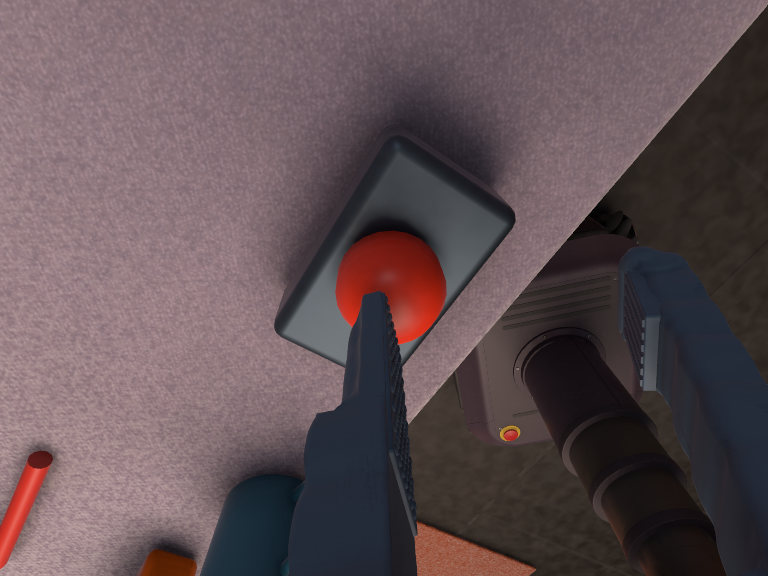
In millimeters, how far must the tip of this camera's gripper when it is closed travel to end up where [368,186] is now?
68

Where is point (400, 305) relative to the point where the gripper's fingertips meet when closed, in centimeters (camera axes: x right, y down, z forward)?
(0.3, -0.8, 0.8)

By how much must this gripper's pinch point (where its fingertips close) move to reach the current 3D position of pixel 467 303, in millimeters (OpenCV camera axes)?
(52, -6, 107)

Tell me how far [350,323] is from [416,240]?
52mm

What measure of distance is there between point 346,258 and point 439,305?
0.168ft

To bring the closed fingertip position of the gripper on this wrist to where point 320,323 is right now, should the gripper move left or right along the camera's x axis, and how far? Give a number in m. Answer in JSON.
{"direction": "left", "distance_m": 0.040}

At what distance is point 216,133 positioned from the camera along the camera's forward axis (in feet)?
0.833

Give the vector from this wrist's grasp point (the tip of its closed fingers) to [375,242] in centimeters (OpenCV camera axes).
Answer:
(-0.9, -3.8, 1.7)

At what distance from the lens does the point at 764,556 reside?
0.268ft

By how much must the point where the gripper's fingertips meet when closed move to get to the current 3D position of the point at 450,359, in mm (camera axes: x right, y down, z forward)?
(43, 35, 127)

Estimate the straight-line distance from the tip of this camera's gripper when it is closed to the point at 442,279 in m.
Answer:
0.038

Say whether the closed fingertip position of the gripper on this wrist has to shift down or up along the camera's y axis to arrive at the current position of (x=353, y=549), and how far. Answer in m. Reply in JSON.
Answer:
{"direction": "down", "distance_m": 0.036}

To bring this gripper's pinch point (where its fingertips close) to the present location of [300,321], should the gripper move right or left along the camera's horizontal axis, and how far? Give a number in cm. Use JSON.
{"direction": "left", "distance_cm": 5.0}

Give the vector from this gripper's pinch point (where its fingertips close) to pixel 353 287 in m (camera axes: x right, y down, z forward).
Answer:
(-0.019, -0.016, 0.010)

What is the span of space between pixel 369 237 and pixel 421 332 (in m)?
0.053

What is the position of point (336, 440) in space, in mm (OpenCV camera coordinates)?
(-12, 39, 119)

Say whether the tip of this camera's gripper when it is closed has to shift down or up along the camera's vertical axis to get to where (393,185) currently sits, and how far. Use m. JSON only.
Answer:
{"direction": "up", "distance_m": 0.065}

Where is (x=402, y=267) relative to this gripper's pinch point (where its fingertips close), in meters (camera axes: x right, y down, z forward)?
(0.004, -0.025, 0.006)

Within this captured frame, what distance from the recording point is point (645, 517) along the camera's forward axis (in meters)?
0.616

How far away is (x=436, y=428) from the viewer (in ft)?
4.347
